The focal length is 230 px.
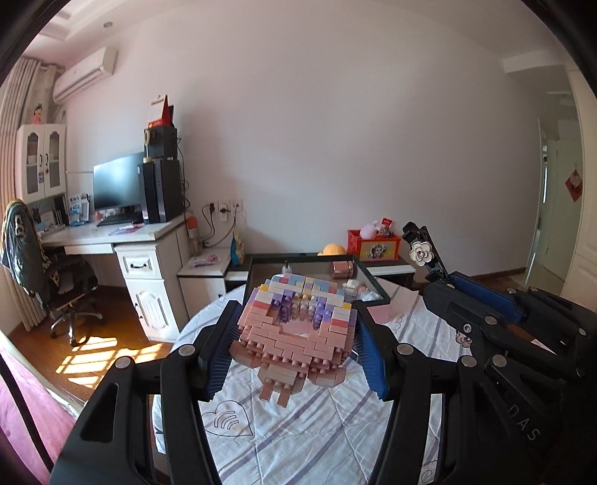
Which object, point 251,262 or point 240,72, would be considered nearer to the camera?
point 251,262

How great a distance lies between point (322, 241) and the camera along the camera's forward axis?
5.244ft

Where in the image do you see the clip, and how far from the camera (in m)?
(423, 250), 0.127 m

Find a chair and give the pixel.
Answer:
[44,276]

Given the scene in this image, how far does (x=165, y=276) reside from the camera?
1.081 m

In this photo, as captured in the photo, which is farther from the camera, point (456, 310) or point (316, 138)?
point (316, 138)

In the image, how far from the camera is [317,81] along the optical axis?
125.7 cm

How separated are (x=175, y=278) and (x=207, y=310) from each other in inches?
34.89

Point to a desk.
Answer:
(107, 235)

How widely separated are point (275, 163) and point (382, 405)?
1.417 m

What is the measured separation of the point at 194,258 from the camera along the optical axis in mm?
1363

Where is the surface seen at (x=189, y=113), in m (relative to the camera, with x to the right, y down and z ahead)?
(-0.712, -0.901, 1.264)

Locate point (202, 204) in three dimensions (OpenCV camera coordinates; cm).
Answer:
(-61.8, -28.1, 146.2)

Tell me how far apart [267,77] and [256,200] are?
2.840 ft

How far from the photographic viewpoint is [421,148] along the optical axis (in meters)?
1.426

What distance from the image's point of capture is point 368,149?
1.420 m

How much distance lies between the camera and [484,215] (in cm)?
161.5

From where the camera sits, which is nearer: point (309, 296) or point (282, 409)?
point (309, 296)

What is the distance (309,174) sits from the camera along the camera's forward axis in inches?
57.15

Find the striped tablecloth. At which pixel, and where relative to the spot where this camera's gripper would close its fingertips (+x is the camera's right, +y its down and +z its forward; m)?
(298, 428), offset (0.006, 0.186, 0.082)

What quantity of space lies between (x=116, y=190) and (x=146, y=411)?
5.693ft
